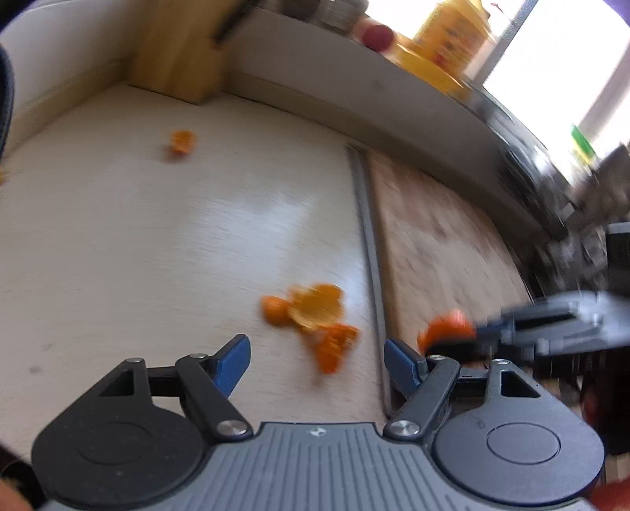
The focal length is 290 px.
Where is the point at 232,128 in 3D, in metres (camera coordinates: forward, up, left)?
(0.373, 0.201, 0.120)

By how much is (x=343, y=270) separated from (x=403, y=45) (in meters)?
0.473

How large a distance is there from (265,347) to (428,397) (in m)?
0.142

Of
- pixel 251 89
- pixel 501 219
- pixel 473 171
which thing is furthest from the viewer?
pixel 501 219

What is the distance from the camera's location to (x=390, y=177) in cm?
41.1

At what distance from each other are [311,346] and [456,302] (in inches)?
6.80

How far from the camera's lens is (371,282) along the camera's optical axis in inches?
11.12

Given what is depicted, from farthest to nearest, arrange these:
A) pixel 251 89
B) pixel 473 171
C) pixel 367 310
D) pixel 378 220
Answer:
pixel 473 171, pixel 251 89, pixel 378 220, pixel 367 310

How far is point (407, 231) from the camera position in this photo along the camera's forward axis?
33.0 cm

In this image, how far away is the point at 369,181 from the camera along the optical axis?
0.391 meters

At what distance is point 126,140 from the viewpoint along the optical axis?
26.9 cm

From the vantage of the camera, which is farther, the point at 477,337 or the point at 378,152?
the point at 378,152

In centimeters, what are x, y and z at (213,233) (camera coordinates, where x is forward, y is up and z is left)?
(24.0, 3.1, 8.9)

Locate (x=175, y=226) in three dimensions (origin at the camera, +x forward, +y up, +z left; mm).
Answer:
(227, 36, 121)

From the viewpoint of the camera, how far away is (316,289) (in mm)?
224

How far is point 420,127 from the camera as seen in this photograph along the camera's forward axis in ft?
1.667

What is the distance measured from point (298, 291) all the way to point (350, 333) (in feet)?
0.167

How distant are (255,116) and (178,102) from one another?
13.2cm

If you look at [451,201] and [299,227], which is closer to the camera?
[299,227]

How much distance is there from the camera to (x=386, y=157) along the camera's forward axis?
0.465 m

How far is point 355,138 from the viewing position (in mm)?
532

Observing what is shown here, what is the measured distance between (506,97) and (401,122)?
13.99 inches

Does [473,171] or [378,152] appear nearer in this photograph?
[378,152]
